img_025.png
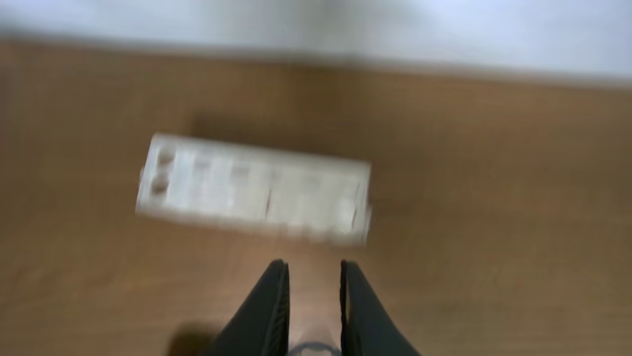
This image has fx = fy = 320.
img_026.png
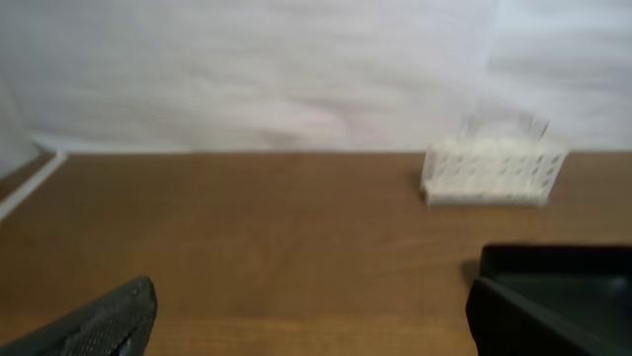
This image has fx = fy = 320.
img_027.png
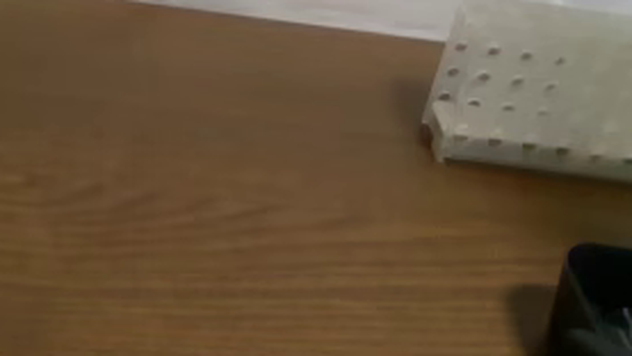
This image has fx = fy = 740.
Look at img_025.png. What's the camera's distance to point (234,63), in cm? 37.4 centimeters
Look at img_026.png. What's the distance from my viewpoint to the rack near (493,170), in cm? 45.4 centimeters
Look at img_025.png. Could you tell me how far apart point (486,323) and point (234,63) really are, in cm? 38.5 centimeters
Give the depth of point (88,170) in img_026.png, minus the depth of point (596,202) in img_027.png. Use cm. 11.4 centimeters
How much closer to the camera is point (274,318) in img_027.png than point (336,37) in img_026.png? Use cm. 19.9 centimeters
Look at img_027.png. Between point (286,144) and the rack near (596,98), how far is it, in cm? 19.1 centimeters
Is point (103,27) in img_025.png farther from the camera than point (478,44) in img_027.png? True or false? false
